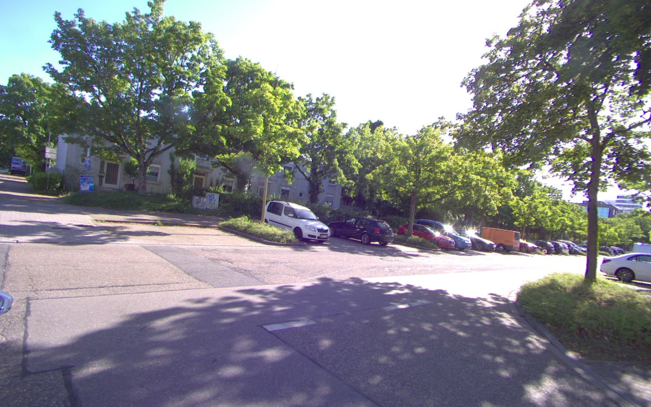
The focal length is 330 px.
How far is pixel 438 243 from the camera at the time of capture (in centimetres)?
2273

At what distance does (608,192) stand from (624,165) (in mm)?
1787

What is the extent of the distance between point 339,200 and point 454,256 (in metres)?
25.0

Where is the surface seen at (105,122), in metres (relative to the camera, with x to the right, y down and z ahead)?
(-12.85, -5.03, 19.41)

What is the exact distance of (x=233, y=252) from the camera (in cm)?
995

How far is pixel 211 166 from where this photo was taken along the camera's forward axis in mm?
31304

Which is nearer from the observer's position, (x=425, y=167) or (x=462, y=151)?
(x=462, y=151)

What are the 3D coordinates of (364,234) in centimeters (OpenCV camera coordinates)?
(204, 115, 1830)

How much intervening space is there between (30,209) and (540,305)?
16.5 meters

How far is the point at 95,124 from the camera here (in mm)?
17505

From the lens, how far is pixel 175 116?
19915 mm

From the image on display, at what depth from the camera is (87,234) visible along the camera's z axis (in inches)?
376

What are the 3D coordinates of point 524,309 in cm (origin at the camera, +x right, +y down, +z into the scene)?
(403, 190, 684)

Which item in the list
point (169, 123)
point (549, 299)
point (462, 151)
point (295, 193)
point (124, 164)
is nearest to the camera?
point (549, 299)

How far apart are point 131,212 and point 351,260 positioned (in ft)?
38.0

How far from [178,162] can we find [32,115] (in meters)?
22.4

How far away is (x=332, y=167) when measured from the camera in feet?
84.2

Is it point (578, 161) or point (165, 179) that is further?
point (165, 179)

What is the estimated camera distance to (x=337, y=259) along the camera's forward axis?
11.0 m

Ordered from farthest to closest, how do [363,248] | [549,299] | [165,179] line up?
[165,179], [363,248], [549,299]

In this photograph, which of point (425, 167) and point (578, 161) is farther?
point (425, 167)

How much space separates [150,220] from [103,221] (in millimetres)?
2031

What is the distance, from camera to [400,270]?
1032 cm
